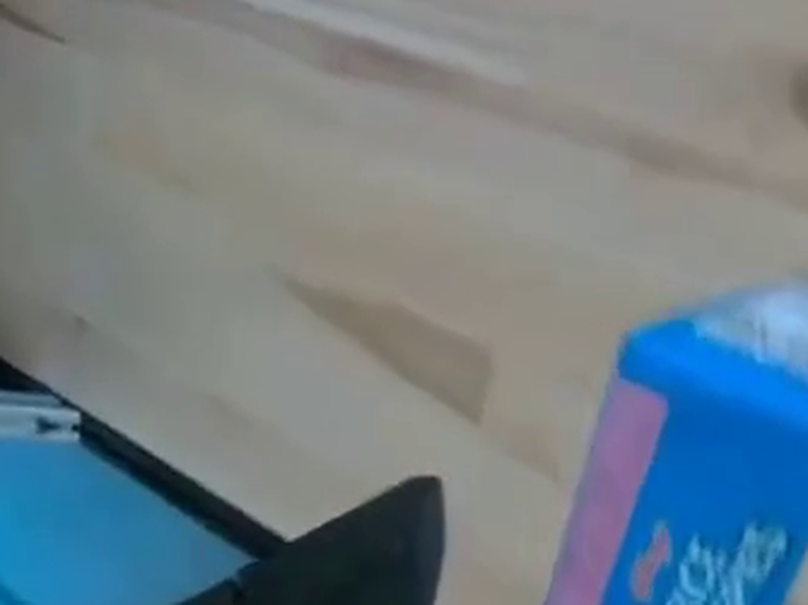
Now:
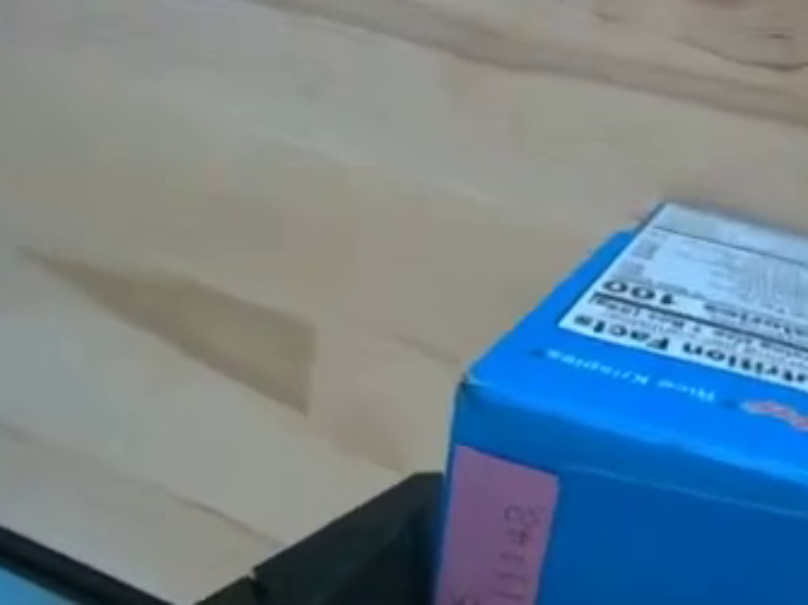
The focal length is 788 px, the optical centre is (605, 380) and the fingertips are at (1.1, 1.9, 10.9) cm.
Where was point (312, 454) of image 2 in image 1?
[479, 456]
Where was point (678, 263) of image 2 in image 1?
[782, 314]
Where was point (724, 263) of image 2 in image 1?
out of view
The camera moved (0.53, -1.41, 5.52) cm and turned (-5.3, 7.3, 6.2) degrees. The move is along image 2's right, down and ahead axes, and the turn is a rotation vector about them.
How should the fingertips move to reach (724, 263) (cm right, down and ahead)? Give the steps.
Match in image 1: out of view, so can't triangulate
Estimated depth ≈ 14.7 cm
Right of the camera = (x - centre x) · depth / focal length = (724 - 605) · 14.7 / 788 = 2.2 cm
Down from the camera = (y - centre y) · depth / focal length = (263 - 380) · 14.7 / 788 = -2.2 cm
From the fingertips = (right, down, depth) - fingertips = (2.2, -2.2, 14.7) - (1.1, 1.9, 10.9) = (1.1, -4.1, 3.8) cm
Would the fingertips close on that exact spot? no
